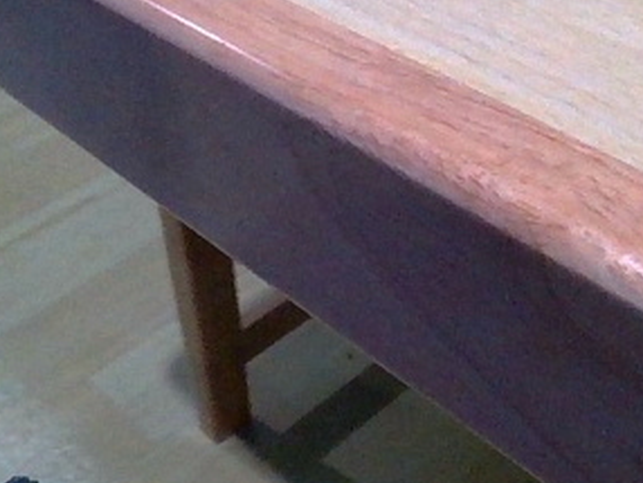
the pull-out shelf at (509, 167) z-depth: 118mm
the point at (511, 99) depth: 175mm
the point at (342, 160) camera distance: 132mm
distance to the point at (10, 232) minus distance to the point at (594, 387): 1137mm
